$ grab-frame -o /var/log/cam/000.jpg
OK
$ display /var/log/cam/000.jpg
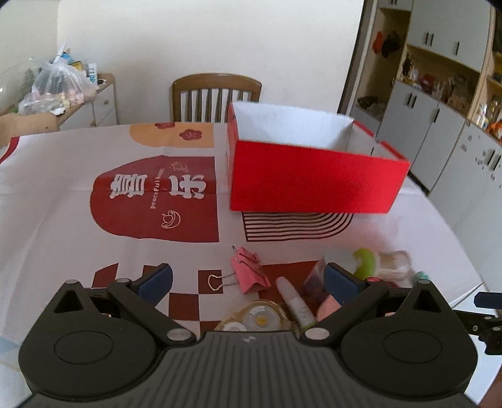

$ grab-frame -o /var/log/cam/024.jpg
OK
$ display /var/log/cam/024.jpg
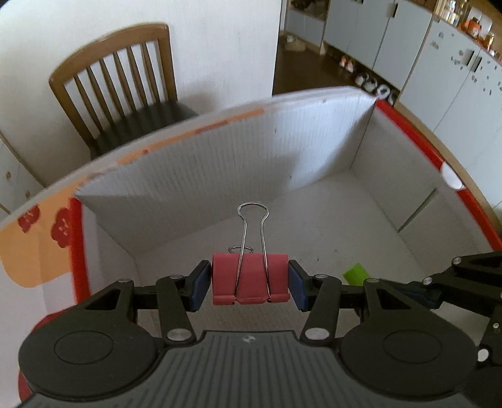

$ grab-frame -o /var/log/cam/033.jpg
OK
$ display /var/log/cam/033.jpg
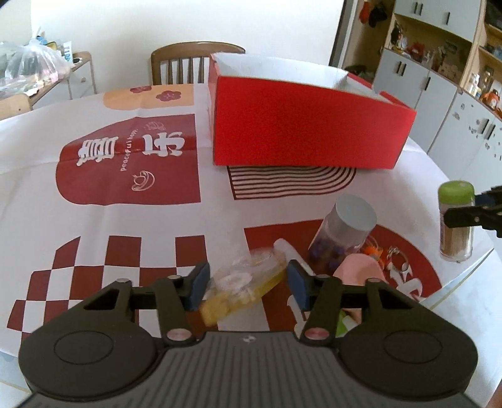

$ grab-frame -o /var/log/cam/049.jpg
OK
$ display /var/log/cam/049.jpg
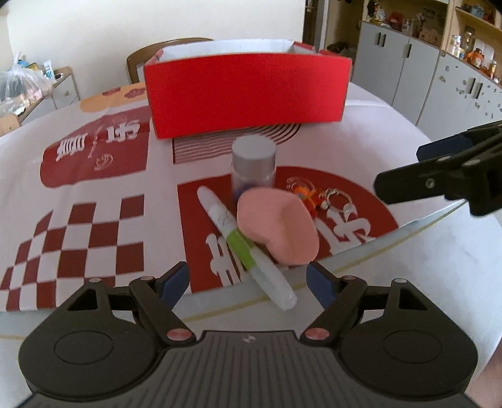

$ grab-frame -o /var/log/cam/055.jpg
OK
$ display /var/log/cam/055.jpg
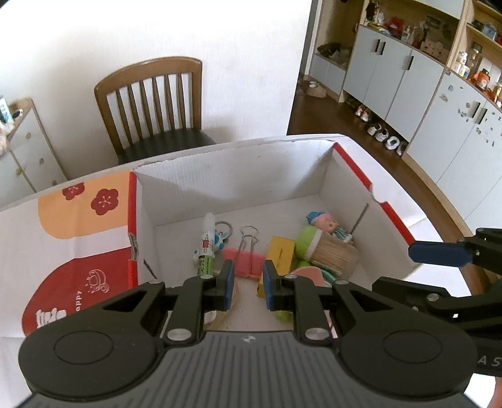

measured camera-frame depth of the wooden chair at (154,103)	91.1 cm
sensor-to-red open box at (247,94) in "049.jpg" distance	27.6 cm
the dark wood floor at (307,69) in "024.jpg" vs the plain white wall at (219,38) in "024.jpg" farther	the dark wood floor
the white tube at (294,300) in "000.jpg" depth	24.0 cm
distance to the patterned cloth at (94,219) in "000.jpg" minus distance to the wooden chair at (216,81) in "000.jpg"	-75.3 cm
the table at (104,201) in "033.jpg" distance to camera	22.6 cm
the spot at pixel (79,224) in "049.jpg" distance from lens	21.0 cm
